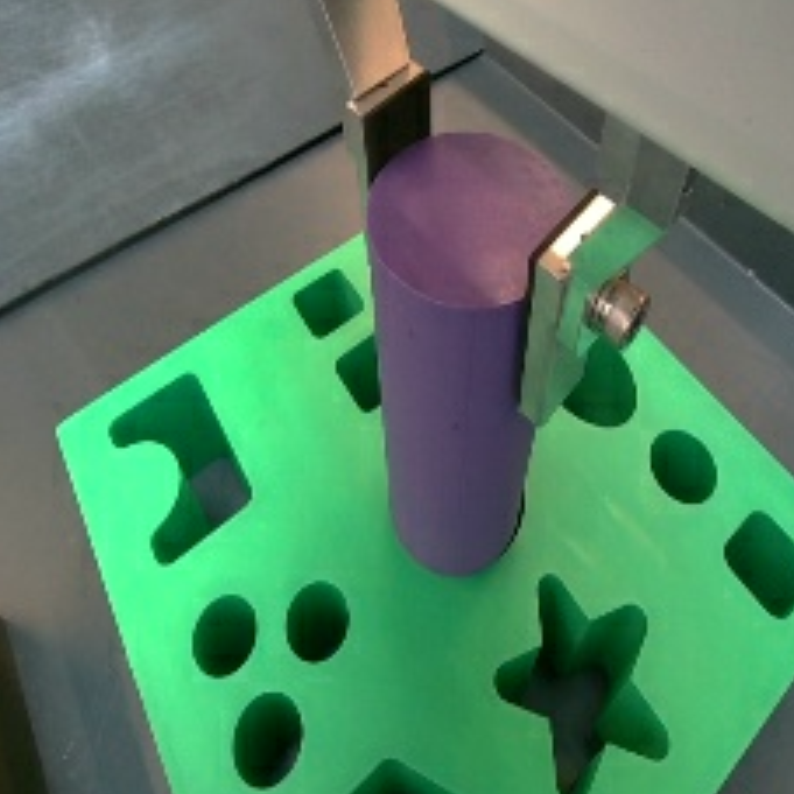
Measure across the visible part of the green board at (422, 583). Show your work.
Actual size ≈ 24.5 cm
Edge pixels: (138, 676), (777, 468)
Size in the image = √((777 − 138)² + (676 − 468)²) = 672 px
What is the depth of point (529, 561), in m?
0.20
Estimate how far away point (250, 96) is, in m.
0.37
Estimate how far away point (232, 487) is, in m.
0.27
